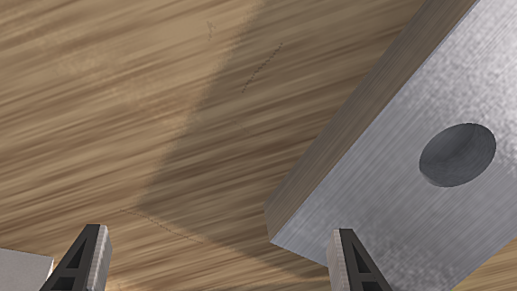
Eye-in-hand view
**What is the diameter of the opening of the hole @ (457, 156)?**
Approximately 2.1 centimeters

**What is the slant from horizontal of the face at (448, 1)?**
Approximately 90°

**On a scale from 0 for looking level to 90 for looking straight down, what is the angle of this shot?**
Approximately 58°

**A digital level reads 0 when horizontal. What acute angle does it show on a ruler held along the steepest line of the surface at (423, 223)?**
Approximately 0°

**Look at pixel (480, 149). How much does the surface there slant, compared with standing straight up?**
Approximately 0°

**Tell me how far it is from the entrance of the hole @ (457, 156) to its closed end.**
Approximately 1.3 centimeters

